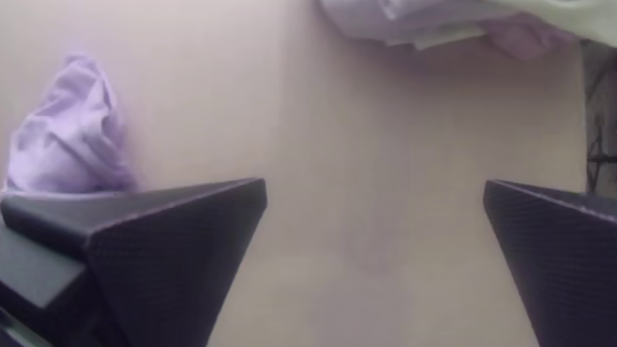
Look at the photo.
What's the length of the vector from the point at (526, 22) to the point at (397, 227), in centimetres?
23 centimetres
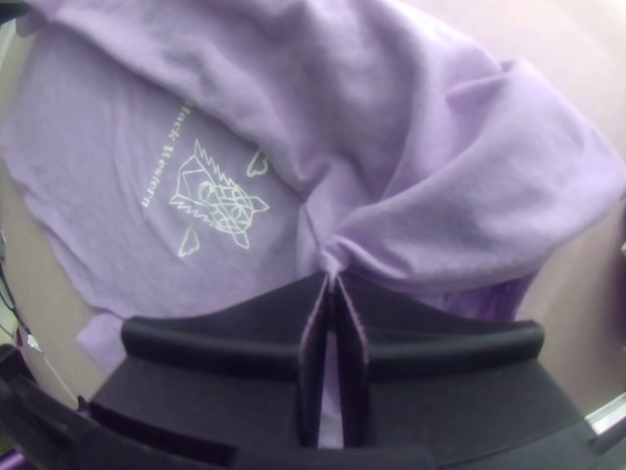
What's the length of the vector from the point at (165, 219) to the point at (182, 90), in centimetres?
8 centimetres
